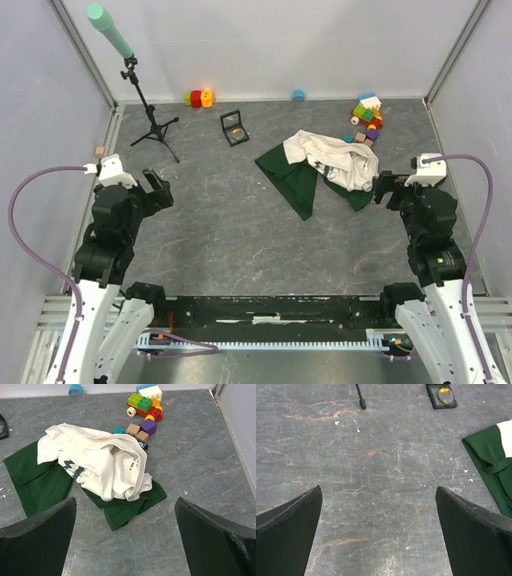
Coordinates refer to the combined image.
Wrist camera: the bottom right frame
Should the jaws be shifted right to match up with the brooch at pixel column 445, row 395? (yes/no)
yes
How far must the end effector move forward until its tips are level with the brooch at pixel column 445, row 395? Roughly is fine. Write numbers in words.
thirty-eight centimetres
